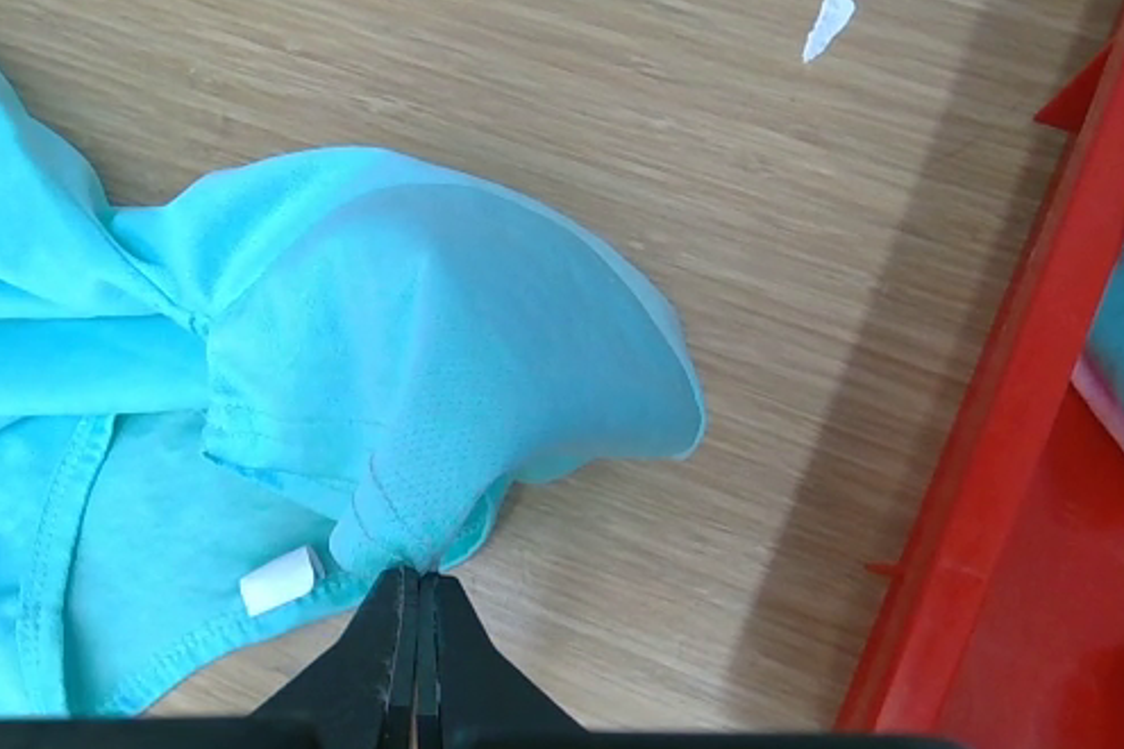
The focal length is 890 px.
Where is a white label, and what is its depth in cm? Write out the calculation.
Location: (278, 584)
Endpoints: (244, 600), (317, 564)
Span in pixels = sqrt((317 - 244)^2 + (600 - 564)^2) = 81 px
Real span ≈ 2.7 cm
Depth = focal length * real span / span in pixels = 890 * 2.7 / 81 = 29.7 cm
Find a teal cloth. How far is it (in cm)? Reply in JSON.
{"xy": [19, 414], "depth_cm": 30.5}
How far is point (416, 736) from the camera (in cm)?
8.6
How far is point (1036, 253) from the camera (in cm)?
20.9
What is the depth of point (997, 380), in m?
0.202
